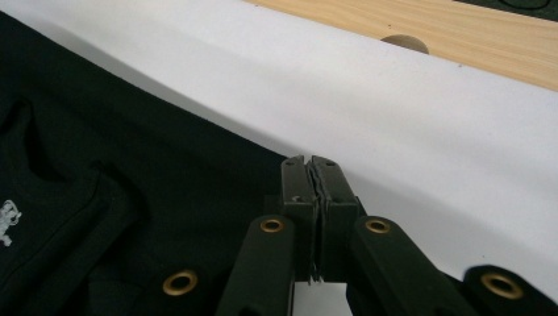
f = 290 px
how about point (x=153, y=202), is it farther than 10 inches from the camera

No

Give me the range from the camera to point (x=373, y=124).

21.0 centimeters

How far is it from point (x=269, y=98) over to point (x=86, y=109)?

16.2 centimeters

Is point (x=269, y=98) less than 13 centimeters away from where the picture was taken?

No

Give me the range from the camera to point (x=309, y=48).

25.4 centimeters

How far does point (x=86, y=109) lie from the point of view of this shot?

25.0 centimeters

